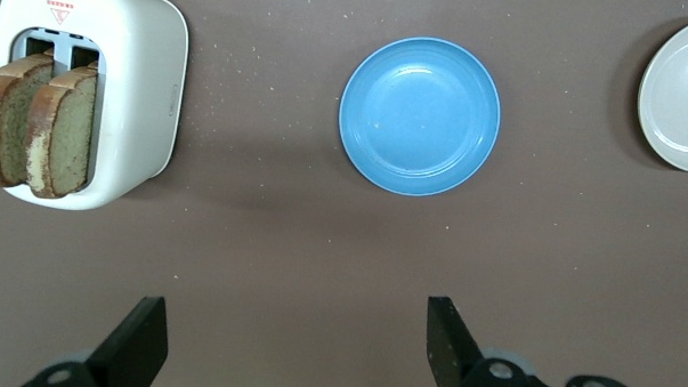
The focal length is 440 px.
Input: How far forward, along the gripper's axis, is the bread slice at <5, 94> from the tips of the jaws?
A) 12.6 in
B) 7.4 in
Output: B
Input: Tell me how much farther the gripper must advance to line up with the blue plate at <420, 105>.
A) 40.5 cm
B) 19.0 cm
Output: A
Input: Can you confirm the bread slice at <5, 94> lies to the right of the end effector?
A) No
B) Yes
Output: A
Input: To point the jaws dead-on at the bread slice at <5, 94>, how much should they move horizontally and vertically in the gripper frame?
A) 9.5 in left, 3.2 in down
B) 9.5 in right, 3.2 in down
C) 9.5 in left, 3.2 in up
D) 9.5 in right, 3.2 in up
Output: C
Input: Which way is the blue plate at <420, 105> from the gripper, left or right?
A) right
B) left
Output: A
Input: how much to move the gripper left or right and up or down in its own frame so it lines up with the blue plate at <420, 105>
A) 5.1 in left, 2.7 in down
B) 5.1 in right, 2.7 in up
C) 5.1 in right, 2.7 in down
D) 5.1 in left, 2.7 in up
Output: B
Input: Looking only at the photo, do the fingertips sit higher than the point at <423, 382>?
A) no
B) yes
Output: B
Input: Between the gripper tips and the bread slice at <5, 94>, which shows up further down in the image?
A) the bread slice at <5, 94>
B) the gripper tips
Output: B
